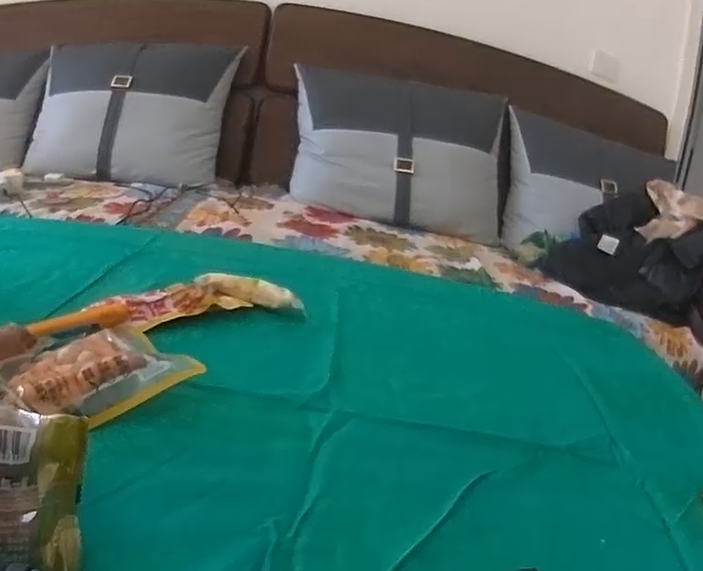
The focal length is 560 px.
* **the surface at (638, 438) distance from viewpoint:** 42.5cm.
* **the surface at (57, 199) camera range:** 111.1cm.
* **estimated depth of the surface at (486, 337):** 55.7cm.
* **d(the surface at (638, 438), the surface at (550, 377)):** 10.5cm.
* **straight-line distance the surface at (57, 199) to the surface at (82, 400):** 99.8cm.
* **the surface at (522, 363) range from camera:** 51.5cm.
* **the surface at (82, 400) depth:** 28.4cm.
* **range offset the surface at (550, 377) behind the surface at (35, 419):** 32.0cm.
